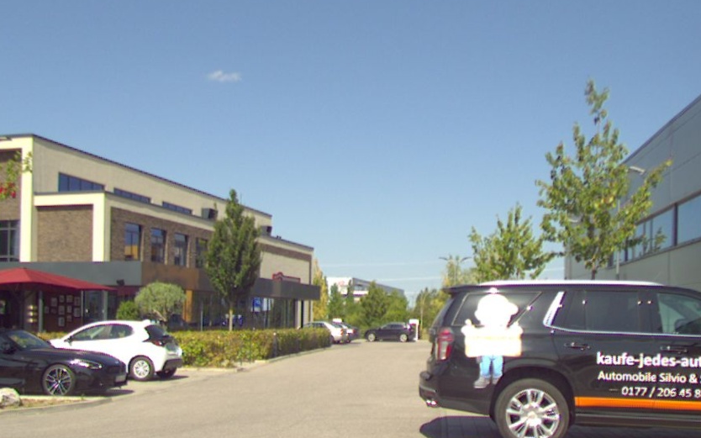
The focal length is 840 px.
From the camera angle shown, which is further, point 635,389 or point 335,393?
point 335,393

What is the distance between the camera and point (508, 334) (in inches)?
383

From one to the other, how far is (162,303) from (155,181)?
22.4 m

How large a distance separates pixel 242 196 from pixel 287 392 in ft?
48.9

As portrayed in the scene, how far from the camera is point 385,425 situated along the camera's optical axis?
11643 millimetres

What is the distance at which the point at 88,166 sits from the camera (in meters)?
41.3

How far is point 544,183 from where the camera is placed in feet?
52.5

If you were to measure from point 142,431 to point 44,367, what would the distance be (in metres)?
5.15

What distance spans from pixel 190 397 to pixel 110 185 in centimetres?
2856

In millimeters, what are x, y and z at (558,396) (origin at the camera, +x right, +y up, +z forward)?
(2358, -1975, 9555)

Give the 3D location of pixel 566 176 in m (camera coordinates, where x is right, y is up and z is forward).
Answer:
(3.91, 0.71, 15.72)

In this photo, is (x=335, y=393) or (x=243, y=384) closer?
(x=335, y=393)

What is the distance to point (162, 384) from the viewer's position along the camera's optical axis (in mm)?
19866

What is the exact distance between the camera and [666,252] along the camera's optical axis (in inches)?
913

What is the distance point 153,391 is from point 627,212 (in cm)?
1025

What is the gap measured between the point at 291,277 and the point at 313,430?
4818 centimetres

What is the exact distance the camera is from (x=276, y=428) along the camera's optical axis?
11.4 metres

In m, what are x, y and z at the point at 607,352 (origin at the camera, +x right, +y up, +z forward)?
(2.92, -1.50, 9.67)

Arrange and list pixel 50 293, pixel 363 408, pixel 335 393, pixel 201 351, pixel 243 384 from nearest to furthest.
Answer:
1. pixel 363 408
2. pixel 335 393
3. pixel 243 384
4. pixel 201 351
5. pixel 50 293

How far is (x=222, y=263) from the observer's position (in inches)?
1199

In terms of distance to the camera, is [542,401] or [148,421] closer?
[542,401]

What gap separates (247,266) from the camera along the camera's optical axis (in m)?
31.4

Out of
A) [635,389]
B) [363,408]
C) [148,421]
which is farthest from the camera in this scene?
[363,408]
